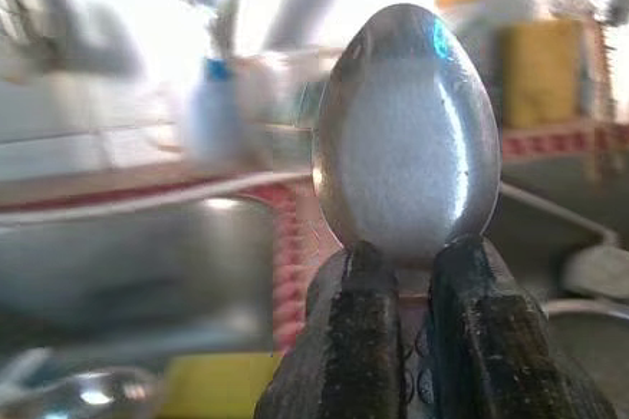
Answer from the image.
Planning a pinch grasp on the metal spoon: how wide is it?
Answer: about 0.035 m
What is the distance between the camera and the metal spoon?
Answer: about 0.107 m
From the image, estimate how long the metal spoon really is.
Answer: about 0.052 m
